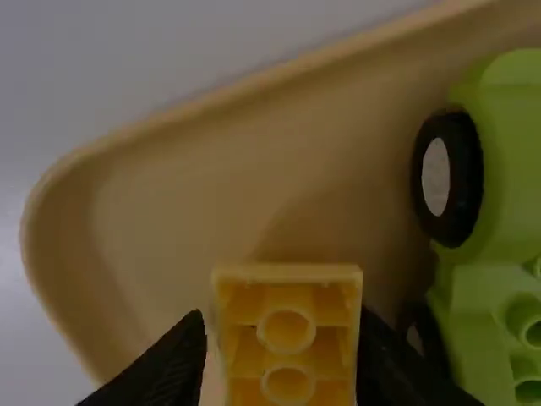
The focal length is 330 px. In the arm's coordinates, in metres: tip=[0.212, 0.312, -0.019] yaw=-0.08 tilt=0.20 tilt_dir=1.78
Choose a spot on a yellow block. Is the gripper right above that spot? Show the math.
Yellow block: at (287, 331)
Going straight down, the gripper lands at: (279, 326)
Gap right in the image ~ 0.002 m
Gap up in the image ~ 0.009 m
Image right, in the arm's axes = (cos(yaw), sin(yaw)) = (cos(-0.08), sin(-0.08)) = (0.997, -0.080)
Image up, in the arm's axes = (-sin(yaw), cos(yaw)) = (0.080, 0.997)
Move = gap right * image right + gap up * image up = 0.002 * (0.997, -0.080) + 0.009 * (0.080, 0.997) = (0.003, 0.009) m
New position = tip + move = (0.212, 0.312) + (0.003, 0.009) = (0.215, 0.321) m
Distance to move = sqrt(0.003**2 + 0.009**2) = 0.009 m
Lined up (within 0.02 m)? 0.009 < 0.02, so yes
